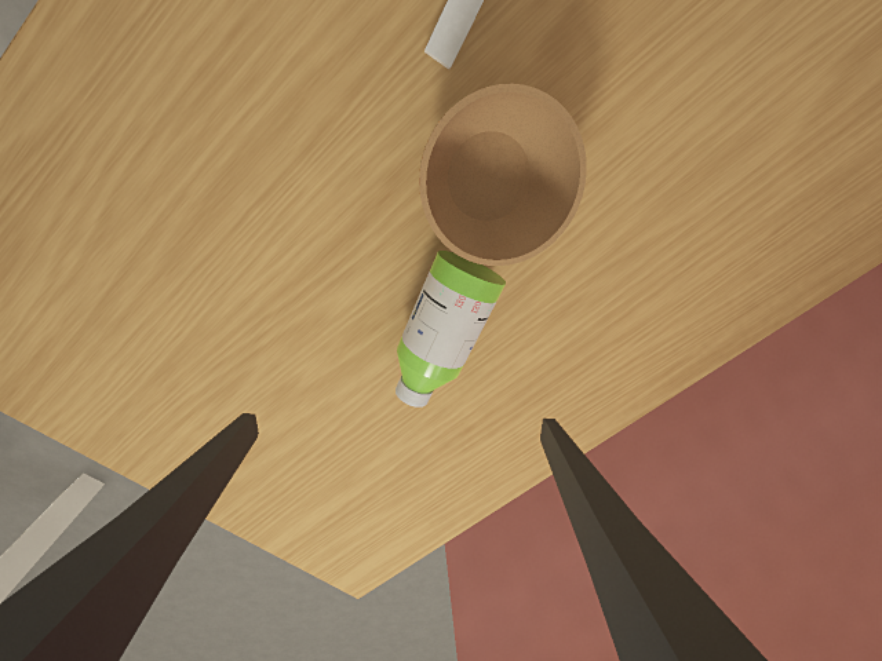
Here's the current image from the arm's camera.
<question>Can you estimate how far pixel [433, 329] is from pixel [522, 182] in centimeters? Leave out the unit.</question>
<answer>13</answer>
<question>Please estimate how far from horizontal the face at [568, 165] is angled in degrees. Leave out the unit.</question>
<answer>80</answer>
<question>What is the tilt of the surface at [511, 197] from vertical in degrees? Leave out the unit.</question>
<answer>90</answer>
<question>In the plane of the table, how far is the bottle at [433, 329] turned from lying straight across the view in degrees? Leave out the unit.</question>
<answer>67</answer>
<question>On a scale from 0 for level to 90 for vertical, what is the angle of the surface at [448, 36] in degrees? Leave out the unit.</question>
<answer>0</answer>
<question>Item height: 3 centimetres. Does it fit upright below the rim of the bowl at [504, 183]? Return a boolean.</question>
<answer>true</answer>
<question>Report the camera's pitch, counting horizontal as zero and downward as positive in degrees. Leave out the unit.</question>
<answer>63</answer>
